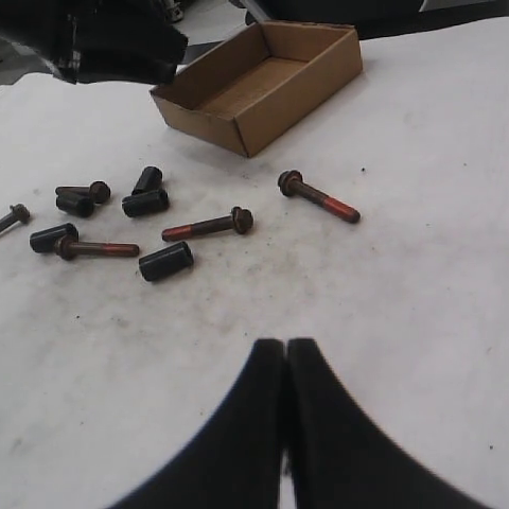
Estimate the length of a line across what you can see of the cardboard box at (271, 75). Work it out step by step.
Physical size ≈ 17.9 cm
Endpoints: (187, 133), (345, 26)
Size in pixels = sqrt((345 - 187)^2 + (133 - 26)^2) = 191 px
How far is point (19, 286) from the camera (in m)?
0.401
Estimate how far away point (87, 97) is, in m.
0.650
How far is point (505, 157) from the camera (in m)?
0.354
